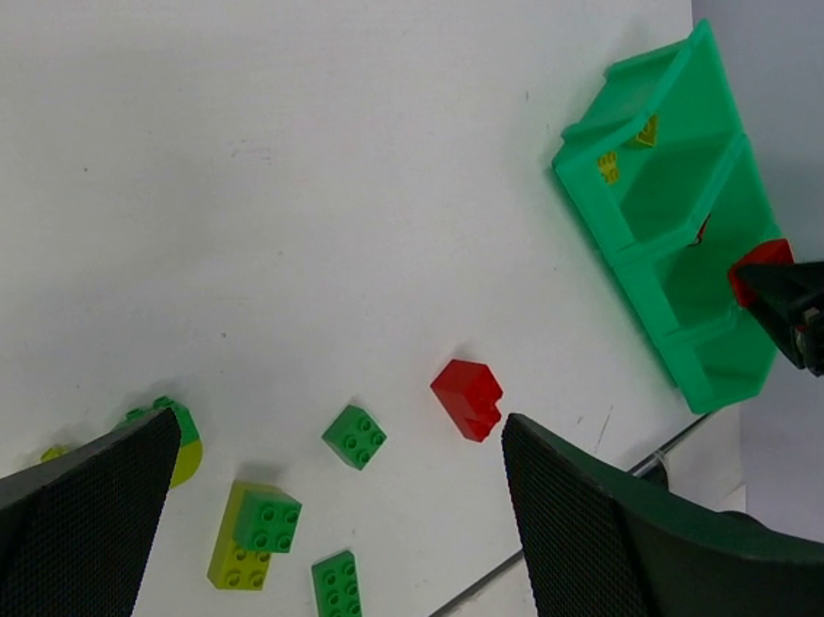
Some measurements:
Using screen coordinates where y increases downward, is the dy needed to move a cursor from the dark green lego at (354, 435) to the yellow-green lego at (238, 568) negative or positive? positive
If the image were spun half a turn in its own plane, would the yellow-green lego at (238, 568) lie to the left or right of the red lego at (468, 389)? right
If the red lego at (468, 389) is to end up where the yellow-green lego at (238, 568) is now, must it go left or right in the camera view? left
